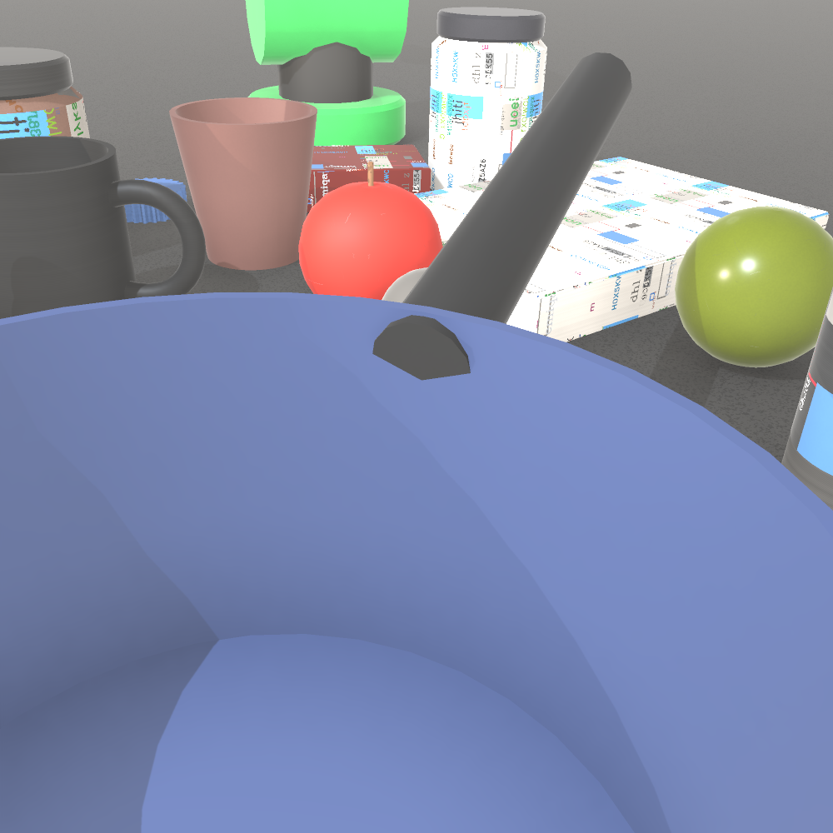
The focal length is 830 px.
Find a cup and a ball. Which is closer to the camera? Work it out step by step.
Cup: at (248, 176), depth: about 41.5 cm
Ball: at (756, 286), depth: about 31.9 cm
Compare the depths: 31.9 < 41.5
Closer to the camera: ball
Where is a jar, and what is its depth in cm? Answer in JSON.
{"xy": [482, 90], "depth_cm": 52.0}
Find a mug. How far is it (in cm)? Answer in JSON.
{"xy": [79, 226], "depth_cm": 33.2}
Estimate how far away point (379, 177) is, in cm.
53.5
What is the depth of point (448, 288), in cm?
17.2
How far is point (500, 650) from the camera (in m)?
0.191
